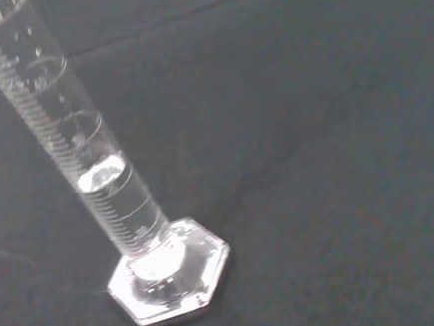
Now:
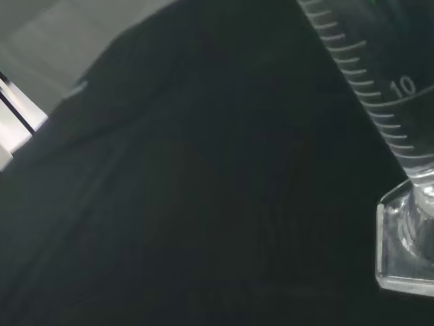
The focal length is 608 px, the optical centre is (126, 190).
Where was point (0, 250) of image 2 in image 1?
out of view
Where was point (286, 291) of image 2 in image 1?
[83, 290]
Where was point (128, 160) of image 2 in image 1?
out of view
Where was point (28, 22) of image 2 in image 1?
out of view
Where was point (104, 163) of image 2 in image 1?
out of view
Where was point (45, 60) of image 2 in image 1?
out of view
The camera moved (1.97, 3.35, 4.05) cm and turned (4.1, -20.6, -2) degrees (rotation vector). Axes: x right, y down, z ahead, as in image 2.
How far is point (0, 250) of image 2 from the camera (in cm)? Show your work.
Same point in image 1: out of view, so can't triangulate
Depth by eye ≈ 52.1 cm
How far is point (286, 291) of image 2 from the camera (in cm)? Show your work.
Same point in image 1: (83, 290)
Lens distortion: small
Corrected for the turn = (83, 290) rotated by (-4.1, 20.6, 2) degrees = (303, 343)
Parallax in y = 343 − 291 = 52 px
Pixels from centre = 343 − 190 = 153 px
Depth = (focal length × move down − pixels from centre × move ahead) ÷ parallax = (608 × 3.35 − 153 × 4.05) ÷ 52 = (2036.8 − 619.65) ÷ 52 = 1417.15 ÷ 52 = 27.3 cm
